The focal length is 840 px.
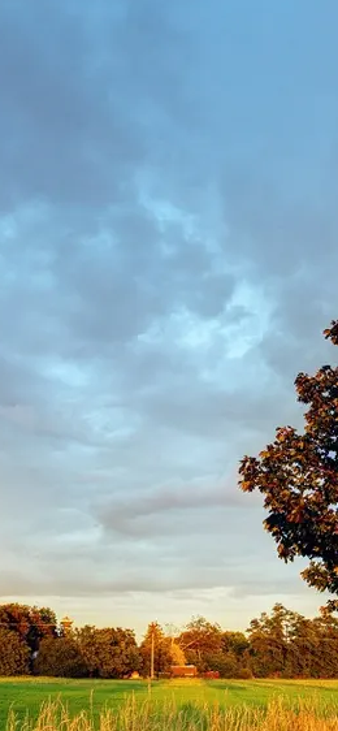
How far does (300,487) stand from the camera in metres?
15.3

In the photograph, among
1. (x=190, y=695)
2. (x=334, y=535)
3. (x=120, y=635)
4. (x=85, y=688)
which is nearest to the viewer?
(x=334, y=535)

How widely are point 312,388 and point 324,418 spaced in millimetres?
915

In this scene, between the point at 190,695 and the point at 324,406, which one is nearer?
the point at 324,406

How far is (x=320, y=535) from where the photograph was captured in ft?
49.8

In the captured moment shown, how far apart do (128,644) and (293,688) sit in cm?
2521

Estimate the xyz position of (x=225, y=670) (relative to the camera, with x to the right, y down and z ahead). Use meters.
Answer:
(4.26, 23.04, 61.86)

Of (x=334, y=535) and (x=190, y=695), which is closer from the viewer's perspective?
(x=334, y=535)

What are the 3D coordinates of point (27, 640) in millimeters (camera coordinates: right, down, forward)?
(-11718, 22902, 68810)

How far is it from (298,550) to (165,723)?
4.66 meters

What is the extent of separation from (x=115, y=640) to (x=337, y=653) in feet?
58.1

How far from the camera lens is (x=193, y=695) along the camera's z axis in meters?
31.1

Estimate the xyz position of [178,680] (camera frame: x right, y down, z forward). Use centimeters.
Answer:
(60, 1960, 5096)

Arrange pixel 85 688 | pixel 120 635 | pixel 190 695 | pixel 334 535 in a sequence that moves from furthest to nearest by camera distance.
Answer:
pixel 120 635
pixel 85 688
pixel 190 695
pixel 334 535

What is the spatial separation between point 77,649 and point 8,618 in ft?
32.1

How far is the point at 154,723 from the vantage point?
12.4m

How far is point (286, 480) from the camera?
15.5m

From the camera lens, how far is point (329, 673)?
63.9m

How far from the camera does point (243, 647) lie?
70435 millimetres

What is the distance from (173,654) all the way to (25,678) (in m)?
13.1

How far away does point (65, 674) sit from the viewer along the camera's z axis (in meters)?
62.7

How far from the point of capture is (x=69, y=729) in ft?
33.1
